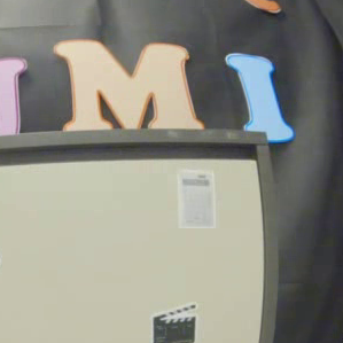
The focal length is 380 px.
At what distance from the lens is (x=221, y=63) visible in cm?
96.6

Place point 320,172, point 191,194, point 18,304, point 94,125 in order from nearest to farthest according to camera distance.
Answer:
point 18,304, point 191,194, point 94,125, point 320,172

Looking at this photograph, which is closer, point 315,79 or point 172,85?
point 172,85

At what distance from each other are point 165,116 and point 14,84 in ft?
1.16

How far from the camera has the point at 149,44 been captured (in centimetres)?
91.3

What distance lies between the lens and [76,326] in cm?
33.1

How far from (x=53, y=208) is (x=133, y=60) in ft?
2.09

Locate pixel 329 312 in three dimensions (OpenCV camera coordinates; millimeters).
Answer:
(470, 389, 914)

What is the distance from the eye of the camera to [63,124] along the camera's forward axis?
0.81 meters

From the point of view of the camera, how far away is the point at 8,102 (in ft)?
2.60

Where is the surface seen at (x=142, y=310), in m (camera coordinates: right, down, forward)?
(-0.023, 0.157, 0.352)

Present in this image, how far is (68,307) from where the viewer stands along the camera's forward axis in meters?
0.33

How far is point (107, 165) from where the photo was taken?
1.231ft

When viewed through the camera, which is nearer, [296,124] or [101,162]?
[101,162]

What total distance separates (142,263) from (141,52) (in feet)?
2.27

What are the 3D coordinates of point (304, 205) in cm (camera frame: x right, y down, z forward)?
(34.9, 7.9, 93.4)

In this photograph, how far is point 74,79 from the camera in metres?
0.83

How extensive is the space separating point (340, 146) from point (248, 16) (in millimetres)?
491

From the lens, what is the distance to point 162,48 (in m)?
0.91

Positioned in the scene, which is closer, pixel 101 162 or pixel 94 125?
pixel 101 162

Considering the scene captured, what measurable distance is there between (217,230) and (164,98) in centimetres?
54.8

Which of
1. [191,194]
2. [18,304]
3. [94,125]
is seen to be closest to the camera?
[18,304]

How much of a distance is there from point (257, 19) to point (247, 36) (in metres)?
0.11
